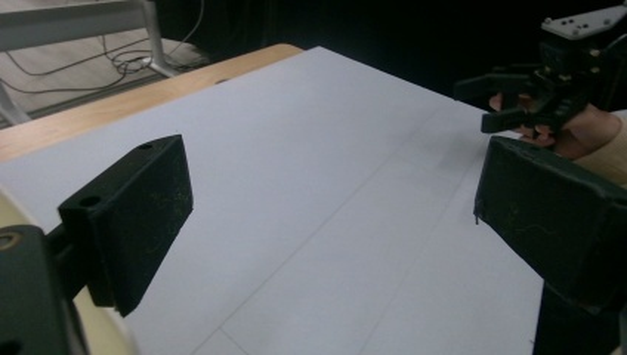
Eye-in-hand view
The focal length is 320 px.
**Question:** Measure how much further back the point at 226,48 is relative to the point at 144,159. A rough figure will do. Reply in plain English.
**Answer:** by 1.85 meters

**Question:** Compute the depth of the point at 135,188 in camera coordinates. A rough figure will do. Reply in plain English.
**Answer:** 0.07 meters from the camera.

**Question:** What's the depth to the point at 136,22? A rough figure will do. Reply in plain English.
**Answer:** It's 1.79 meters away.

